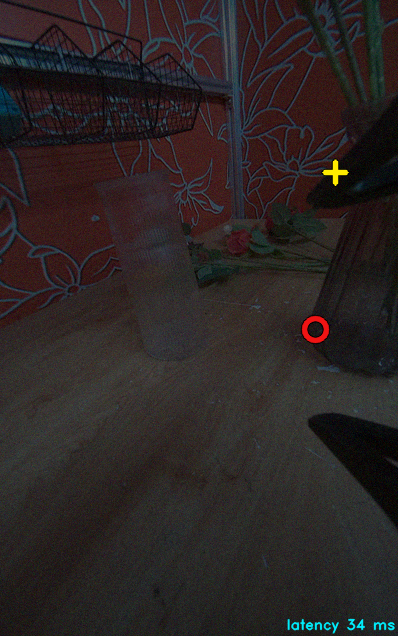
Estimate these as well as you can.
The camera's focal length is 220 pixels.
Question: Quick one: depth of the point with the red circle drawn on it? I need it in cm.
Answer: 24.3 cm

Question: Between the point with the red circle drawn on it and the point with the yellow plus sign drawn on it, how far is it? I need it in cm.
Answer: 19.8 cm

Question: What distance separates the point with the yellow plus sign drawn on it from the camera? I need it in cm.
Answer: 7.5 cm

